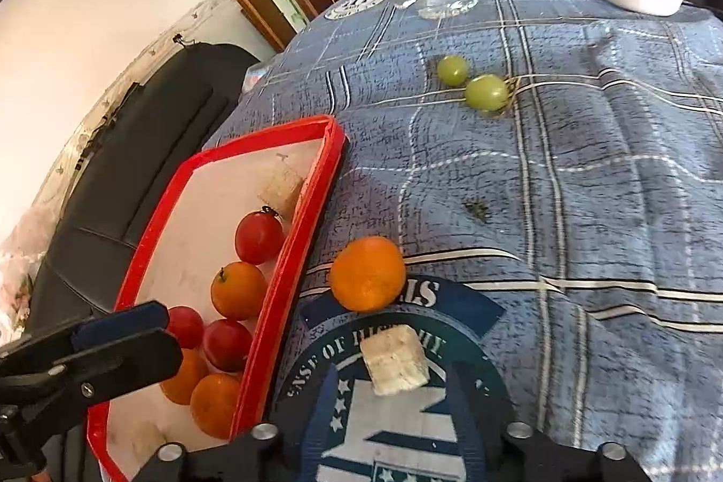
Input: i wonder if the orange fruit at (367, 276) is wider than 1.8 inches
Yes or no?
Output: no
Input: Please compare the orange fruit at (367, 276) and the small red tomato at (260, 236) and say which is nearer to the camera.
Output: orange fruit
